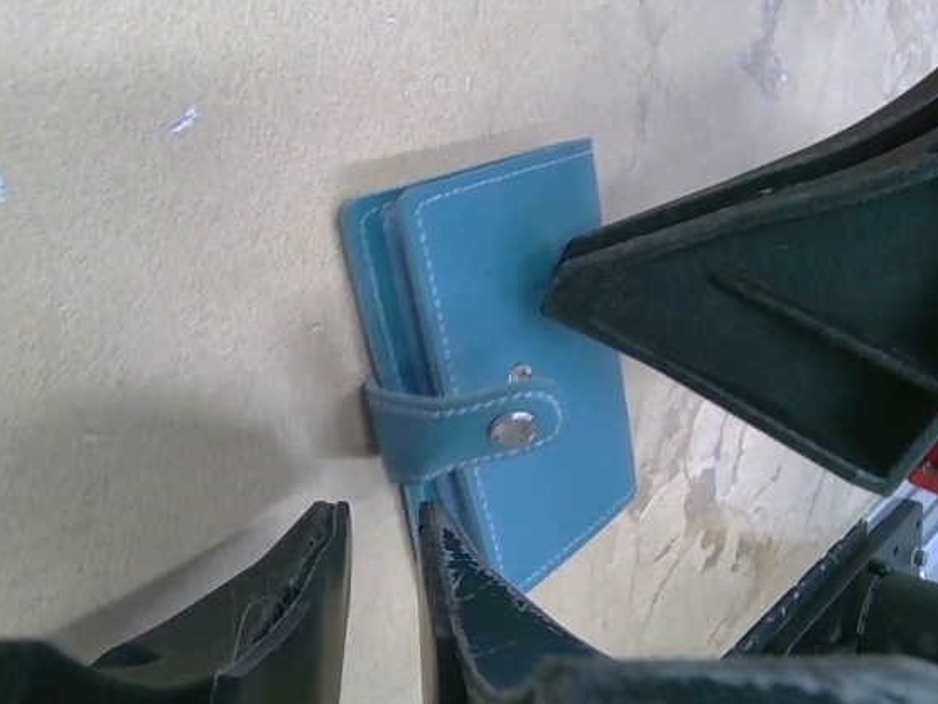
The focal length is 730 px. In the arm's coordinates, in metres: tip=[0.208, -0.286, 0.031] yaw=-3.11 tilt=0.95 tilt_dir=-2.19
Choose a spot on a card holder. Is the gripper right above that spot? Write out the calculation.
Card holder: pixel (491, 389)
Going straight down, the gripper lands at: (318, 494)
Gap right in the image ≈ 0.028 m
Gap up in the image ≈ 0.025 m
Image right, in the arm's axes = (cos(yaw), sin(yaw)) = (cos(-3.11), sin(-3.11)) = (-1.000, -0.032)
Image up, in the arm's axes = (-sin(yaw), cos(yaw)) = (0.032, -1.000)
Move = gap right × image right + gap up × image up = 0.028 × (-1.000, -0.032) + 0.025 × (0.032, -1.000) = (-0.027, -0.026) m
Goal = tip + move = (0.208, -0.286) + (-0.027, -0.026) = (0.181, -0.312) m
Length of the move = √((-0.027)² + (-0.026)²) = 0.037 m
Lined up (within 0.02 m)? 0.037 ≥ 0.02, so no
